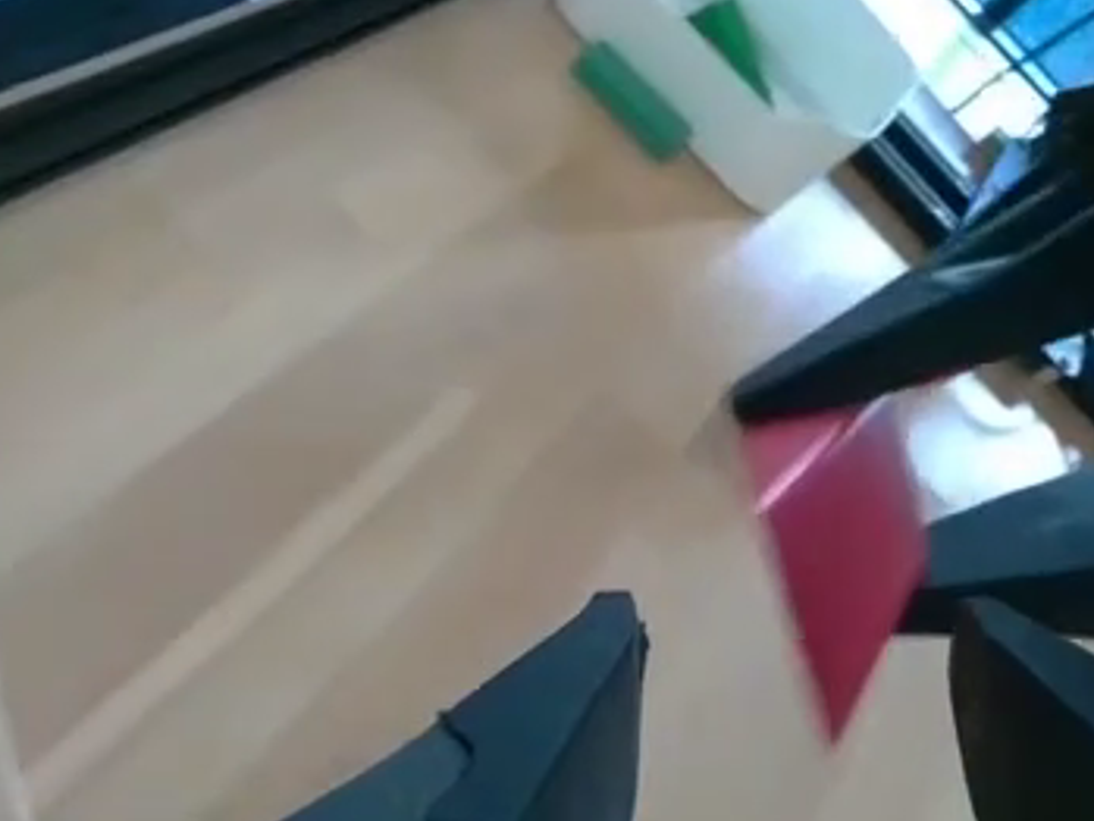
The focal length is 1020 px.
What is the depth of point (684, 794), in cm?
40.8
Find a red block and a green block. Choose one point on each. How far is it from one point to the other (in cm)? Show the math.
Red block: pixel (829, 462), depth ≈ 13.6 cm
Green block: pixel (606, 76), depth ≈ 57.0 cm
Offset across the image ≈ 22.7 cm
Depth offset = 57.0 - 13.6 = 43.4 cm
Straight-line distance = sqrt(offset across the image^2 + depth offset^2) = sqrt(22.7^2 + 43.4^2) = 49.0 cm
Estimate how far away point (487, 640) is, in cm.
38.5
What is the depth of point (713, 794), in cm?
41.6
